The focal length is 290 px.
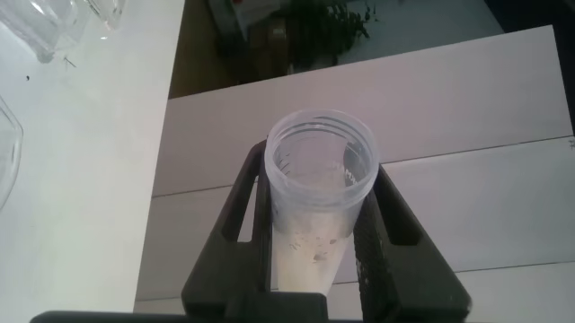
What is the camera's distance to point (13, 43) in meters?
0.217

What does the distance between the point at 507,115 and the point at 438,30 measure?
325.5 centimetres

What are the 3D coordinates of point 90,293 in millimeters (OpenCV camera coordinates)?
(-166, 111, 246)

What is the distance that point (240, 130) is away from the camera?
118.8 cm

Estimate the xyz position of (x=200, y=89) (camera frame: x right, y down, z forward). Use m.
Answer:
(-0.741, -0.659, 2.553)

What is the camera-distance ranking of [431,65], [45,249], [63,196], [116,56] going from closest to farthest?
[45,249] → [63,196] → [116,56] → [431,65]

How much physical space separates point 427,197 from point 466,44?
0.621 meters

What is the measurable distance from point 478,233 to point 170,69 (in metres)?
1.065

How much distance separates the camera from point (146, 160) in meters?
0.354

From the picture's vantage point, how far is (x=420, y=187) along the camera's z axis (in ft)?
3.453

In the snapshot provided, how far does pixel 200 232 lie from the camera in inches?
42.49

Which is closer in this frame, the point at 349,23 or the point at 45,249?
the point at 45,249

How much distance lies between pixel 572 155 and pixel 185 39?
251.7 centimetres

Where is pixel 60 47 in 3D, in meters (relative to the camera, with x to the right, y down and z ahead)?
(-0.196, -0.103, 0.252)

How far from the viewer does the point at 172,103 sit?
1.240 meters

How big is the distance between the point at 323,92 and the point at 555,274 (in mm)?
980

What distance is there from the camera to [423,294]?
0.208 feet

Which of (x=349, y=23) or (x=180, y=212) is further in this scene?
(x=349, y=23)

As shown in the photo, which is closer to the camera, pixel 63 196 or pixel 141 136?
pixel 63 196

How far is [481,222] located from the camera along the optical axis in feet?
3.263

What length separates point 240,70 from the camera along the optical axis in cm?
363.7

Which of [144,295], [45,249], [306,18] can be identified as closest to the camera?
[45,249]

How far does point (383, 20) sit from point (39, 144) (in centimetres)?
443.7
